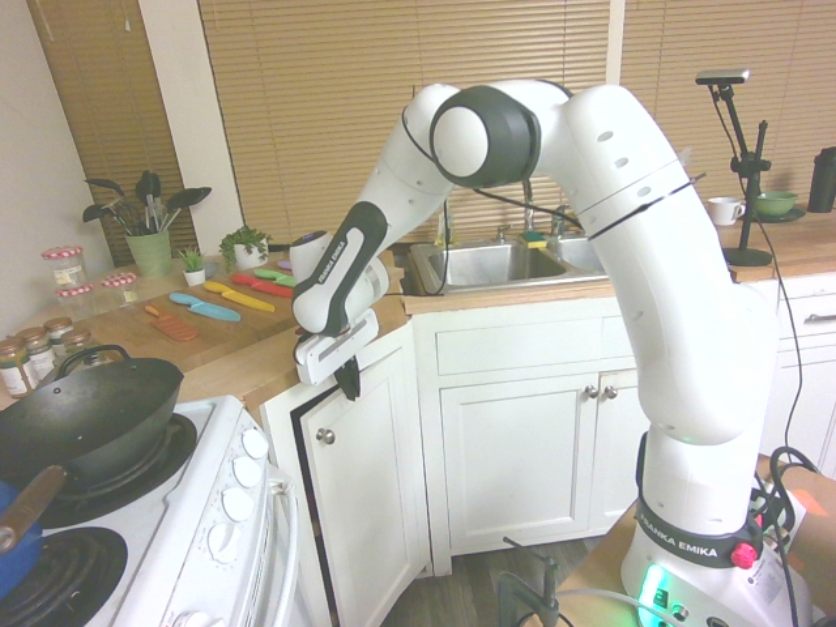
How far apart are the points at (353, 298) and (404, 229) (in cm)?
16.2
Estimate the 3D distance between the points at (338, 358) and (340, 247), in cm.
32.0
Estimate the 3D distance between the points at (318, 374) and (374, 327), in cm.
16.5
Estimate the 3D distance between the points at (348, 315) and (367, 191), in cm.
20.7
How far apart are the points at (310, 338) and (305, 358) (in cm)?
3.9
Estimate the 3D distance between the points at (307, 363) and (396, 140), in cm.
44.3
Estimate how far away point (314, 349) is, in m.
0.931
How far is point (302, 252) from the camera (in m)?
0.876
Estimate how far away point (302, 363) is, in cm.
93.0
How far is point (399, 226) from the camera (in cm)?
70.4
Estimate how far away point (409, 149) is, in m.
0.649
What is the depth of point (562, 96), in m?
0.593
